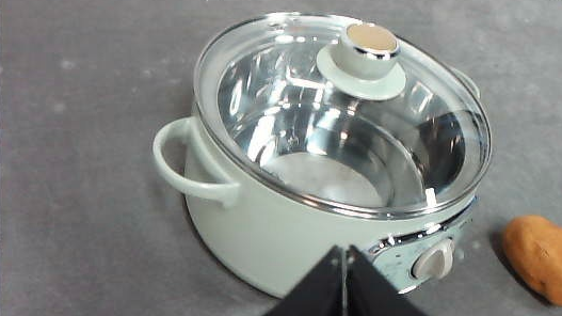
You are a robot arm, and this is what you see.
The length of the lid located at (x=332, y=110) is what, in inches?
It's 9.2 in long.
